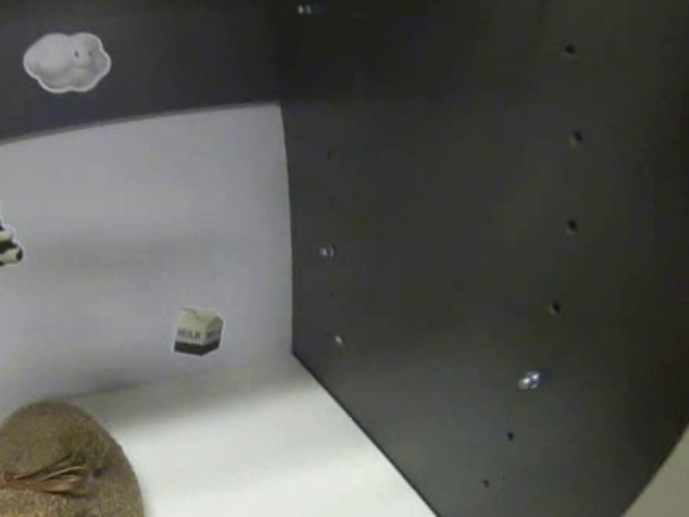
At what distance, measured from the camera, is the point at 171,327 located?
35.5 centimetres

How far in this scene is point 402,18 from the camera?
0.207 metres

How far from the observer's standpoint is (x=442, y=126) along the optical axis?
213 mm

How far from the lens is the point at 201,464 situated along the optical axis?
283 millimetres

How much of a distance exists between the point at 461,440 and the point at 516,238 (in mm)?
114

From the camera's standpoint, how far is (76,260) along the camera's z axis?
0.978 ft

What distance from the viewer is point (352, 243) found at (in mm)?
302

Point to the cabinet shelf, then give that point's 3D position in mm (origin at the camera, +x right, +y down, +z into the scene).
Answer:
[320, 494], at (-2, 154, 272)

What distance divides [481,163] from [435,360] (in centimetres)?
11.0

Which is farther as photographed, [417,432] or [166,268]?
[166,268]

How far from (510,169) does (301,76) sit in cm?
16.6

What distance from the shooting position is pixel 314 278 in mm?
355

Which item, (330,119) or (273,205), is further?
(273,205)

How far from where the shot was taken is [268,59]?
12.93 inches

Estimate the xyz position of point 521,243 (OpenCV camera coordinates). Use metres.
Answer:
(0.071, -0.008, 0.191)

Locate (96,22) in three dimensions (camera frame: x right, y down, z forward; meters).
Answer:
(-0.133, -0.174, 0.259)

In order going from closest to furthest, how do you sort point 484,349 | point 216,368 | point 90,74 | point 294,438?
point 484,349 < point 90,74 < point 294,438 < point 216,368

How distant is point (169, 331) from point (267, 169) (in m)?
0.155
